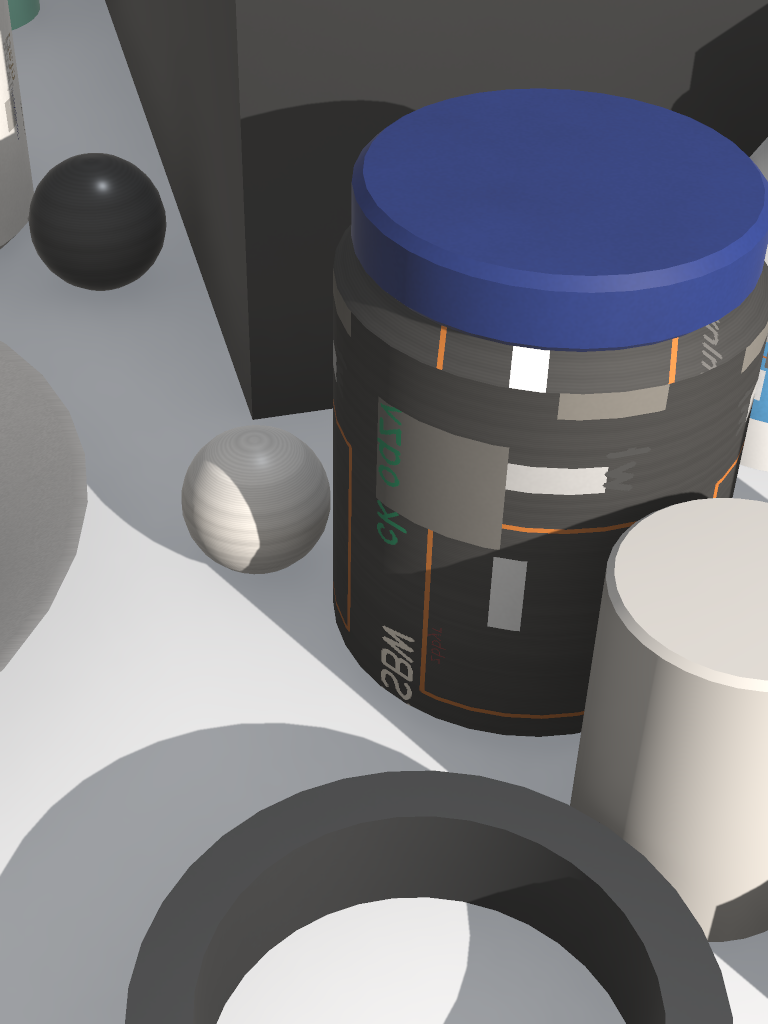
how much deeper in the frame is the ball at pixel 256,499 than the jar at pixel 530,382
[cm]
7.7 centimetres

For this image, determine the depth of pixel 585,219. [cm]
26.6 centimetres

what depth is pixel 612,651 at
[cm]
25.8 centimetres

How far away from the viewer does pixel 687,723 sit, in cm?
25.0 centimetres

